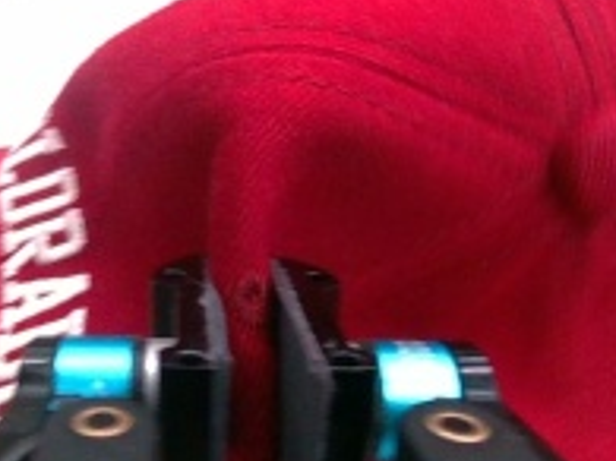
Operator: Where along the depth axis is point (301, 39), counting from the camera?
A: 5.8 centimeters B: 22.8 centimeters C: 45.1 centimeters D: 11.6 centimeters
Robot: D
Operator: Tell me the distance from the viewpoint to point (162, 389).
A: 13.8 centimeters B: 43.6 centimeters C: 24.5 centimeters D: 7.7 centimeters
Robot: D
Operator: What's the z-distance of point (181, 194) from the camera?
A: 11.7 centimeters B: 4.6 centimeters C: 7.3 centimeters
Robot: A
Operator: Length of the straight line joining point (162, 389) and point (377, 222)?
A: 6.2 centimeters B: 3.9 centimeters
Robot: A
